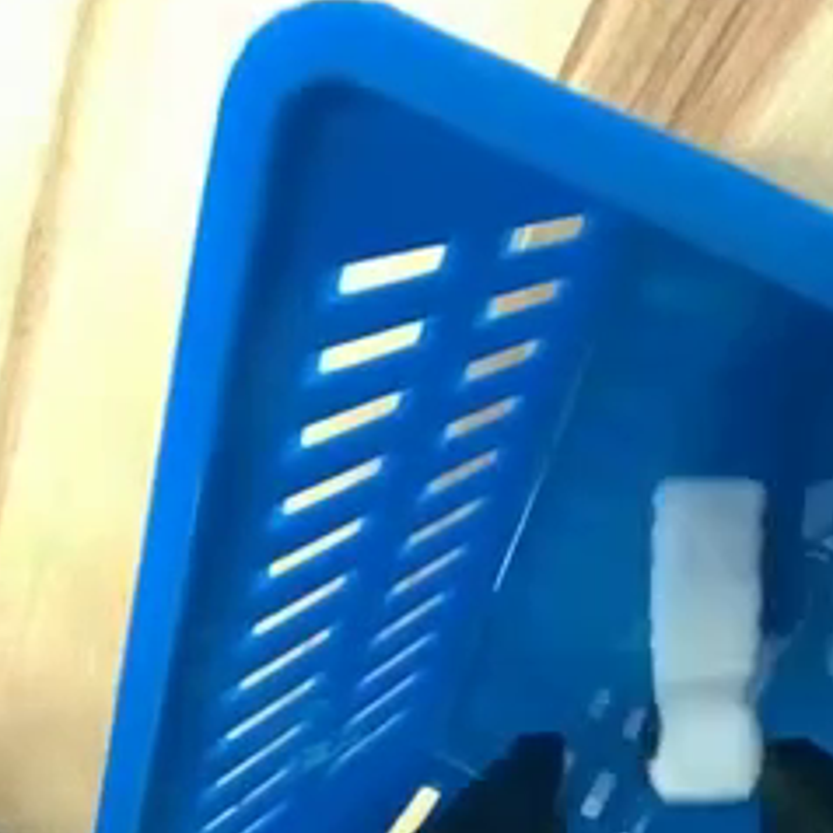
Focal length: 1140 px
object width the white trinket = 0.5 inches.
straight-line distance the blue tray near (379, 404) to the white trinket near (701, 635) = 1.8 inches.
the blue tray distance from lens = 4.1 inches.
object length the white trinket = 1.4 inches.
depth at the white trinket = 5.0 inches.
